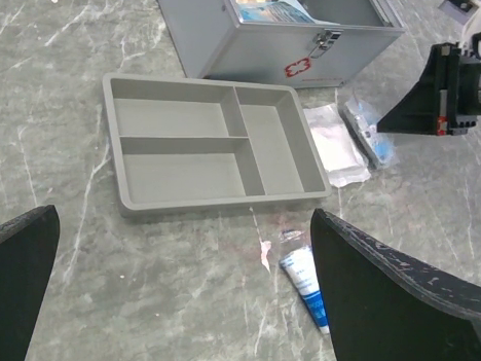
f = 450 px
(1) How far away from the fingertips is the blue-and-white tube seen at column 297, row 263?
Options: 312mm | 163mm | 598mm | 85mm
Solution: 312mm
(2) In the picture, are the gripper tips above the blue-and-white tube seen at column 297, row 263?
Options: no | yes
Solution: yes
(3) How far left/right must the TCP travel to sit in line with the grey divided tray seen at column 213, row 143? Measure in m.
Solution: right: 0.017m
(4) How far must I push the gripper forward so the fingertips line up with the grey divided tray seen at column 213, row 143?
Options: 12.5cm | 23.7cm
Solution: 23.7cm
